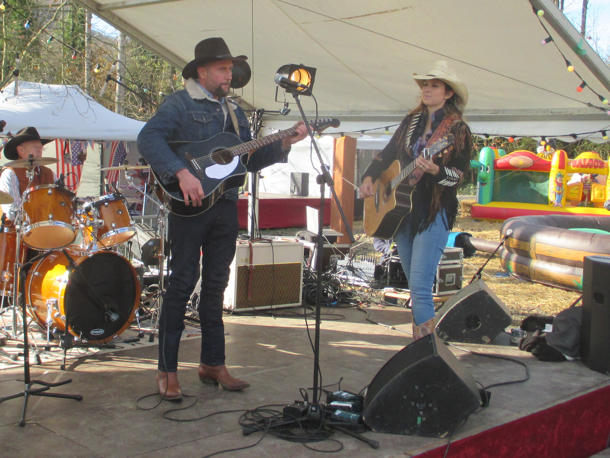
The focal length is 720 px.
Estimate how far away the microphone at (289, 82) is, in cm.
374.8
